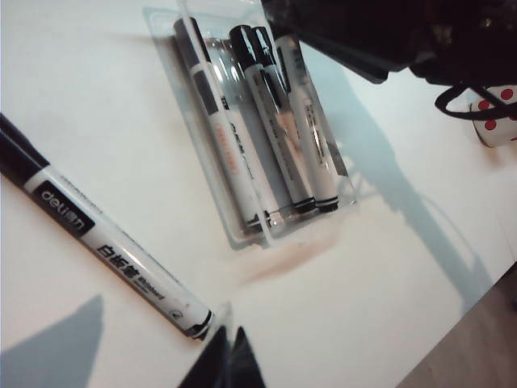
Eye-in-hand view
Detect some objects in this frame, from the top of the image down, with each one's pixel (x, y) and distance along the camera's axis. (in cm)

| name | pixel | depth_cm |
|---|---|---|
| whiteboard marker | [268, 103] | 25.9 |
| whiteboard marker | [310, 120] | 24.1 |
| white cube with red dots | [494, 132] | 56.5 |
| whiteboard marker | [224, 135] | 22.8 |
| whiteboard marker | [20, 162] | 15.6 |
| clear plastic box | [258, 180] | 23.7 |

